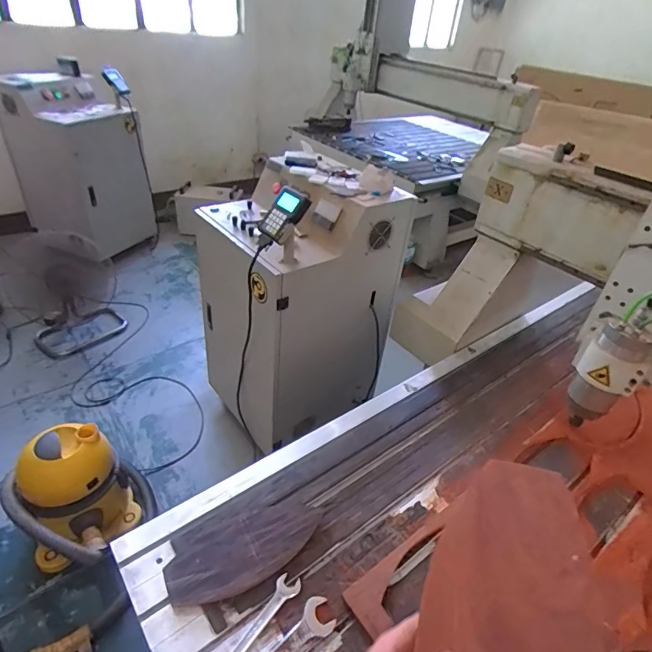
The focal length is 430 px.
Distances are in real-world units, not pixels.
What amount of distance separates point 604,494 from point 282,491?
0.712 meters

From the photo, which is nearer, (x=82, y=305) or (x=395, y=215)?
(x=395, y=215)

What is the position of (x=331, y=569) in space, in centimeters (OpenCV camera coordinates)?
(0.9, 43.9, 77.9)

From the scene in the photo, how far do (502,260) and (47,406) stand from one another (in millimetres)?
2033

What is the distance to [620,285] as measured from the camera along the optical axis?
0.965 meters

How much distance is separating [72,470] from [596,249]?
5.383 ft

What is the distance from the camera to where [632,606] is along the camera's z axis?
2.469ft

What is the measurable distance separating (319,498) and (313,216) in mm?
924

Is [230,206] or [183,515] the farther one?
[230,206]

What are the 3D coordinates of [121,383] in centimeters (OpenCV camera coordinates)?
(-101.0, 28.5, 213.9)

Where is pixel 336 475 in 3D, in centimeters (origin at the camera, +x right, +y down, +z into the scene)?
(2.2, 32.5, 93.6)

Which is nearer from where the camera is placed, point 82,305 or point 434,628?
point 434,628

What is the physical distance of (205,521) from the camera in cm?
83.2

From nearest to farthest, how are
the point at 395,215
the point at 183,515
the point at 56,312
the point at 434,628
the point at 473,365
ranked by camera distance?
1. the point at 434,628
2. the point at 183,515
3. the point at 473,365
4. the point at 395,215
5. the point at 56,312

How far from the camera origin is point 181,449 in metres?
1.882

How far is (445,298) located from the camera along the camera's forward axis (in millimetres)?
1405

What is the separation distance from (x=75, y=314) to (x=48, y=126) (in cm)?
102.4

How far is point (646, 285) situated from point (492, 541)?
0.829m

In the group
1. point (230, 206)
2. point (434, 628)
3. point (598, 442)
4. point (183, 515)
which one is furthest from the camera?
point (230, 206)

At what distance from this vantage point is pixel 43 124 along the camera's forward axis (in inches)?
89.30

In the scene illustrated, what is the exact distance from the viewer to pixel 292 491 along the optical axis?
899 millimetres

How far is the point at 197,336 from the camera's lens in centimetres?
255.2

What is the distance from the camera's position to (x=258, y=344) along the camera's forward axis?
1533 millimetres
